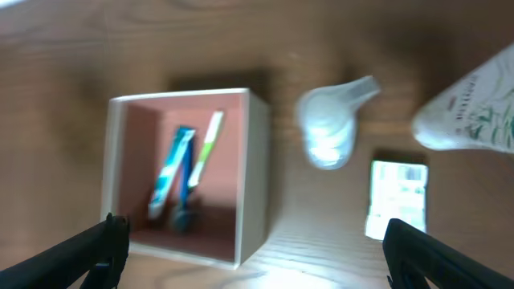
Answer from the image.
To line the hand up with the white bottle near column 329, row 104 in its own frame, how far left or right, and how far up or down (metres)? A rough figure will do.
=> Right by 0.05 m, then up by 0.02 m.
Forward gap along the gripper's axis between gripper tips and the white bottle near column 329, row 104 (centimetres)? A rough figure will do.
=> 10 cm.
